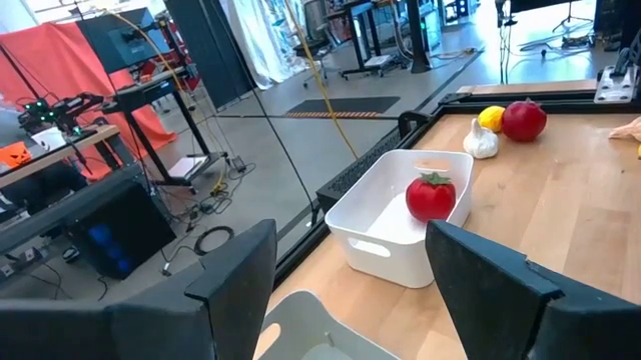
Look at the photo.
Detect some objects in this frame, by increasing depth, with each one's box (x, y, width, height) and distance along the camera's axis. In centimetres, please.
- white plastic basket: [258, 291, 140, 69]; 34.6 cm
- red tomato: [406, 173, 50, 50]; 40.6 cm
- white plastic basket: [326, 150, 148, 138]; 49.6 cm
- red tomato: [502, 99, 45, 43]; 55.7 cm
- white garlic bulb: [463, 118, 36, 41]; 56.3 cm
- yellow lemon: [478, 106, 27, 27]; 61.9 cm
- black computer tower: [66, 182, 110, 97]; 218.3 cm
- office chair: [0, 162, 88, 53]; 225.9 cm
- red cloth: [0, 23, 176, 157]; 313.8 cm
- black floor mat: [284, 97, 117, 21]; 358.4 cm
- office chair: [293, 0, 47, 88]; 516.7 cm
- white curtain: [221, 0, 85, 90]; 562.3 cm

